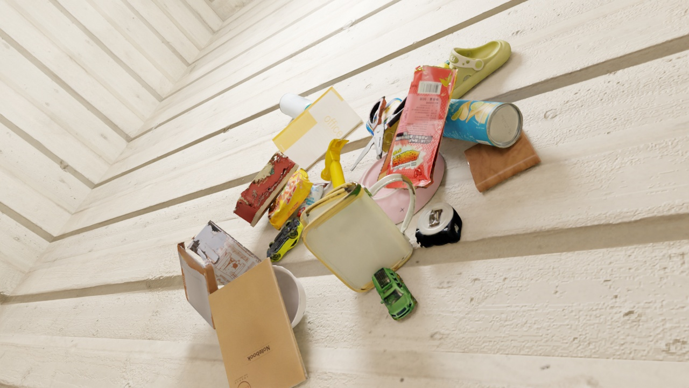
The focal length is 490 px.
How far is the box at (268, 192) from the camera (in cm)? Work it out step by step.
Endpoints: (287, 157), (242, 218)
Actual size: about 17.4 cm
Size in pixels = sqrt((287 - 242)^2 + (218 - 157)^2) = 76 px
Distance from the camera = focal length * actual size / size in pixels = 490 * 17.4 / 76 = 112.2 cm
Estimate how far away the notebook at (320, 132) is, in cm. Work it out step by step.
Endpoints: (286, 156), (347, 103)
Actual size: about 19.8 cm
Size in pixels = sqrt((347 - 286)^2 + (156 - 103)^2) = 81 px
Distance from the camera = focal length * actual size / size in pixels = 490 * 19.8 / 81 = 119.8 cm
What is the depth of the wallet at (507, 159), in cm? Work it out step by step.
Endpoints: (471, 172), (530, 142)
Actual size: about 10.6 cm
Size in pixels = sqrt((530 - 471)^2 + (172 - 142)^2) = 66 px
Distance from the camera = focal length * actual size / size in pixels = 490 * 10.6 / 66 = 78.7 cm
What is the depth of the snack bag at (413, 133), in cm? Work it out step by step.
Endpoints: (440, 66), (413, 184)
Actual size: about 20.2 cm
Size in pixels = sqrt((440 - 413)^2 + (184 - 66)^2) = 121 px
Distance from the camera = focal length * actual size / size in pixels = 490 * 20.2 / 121 = 81.8 cm
